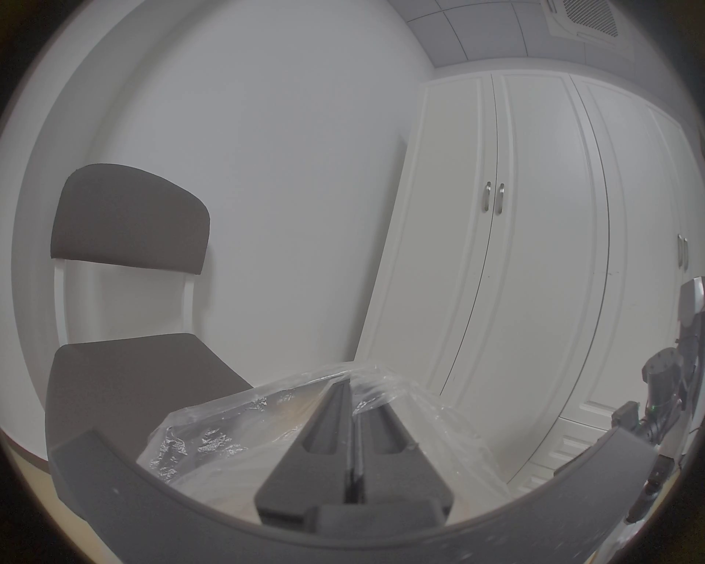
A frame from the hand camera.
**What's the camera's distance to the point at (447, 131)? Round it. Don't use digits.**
sixty-one centimetres

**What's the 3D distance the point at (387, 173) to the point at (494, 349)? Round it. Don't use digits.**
one hundred two centimetres

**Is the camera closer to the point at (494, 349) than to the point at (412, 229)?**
yes

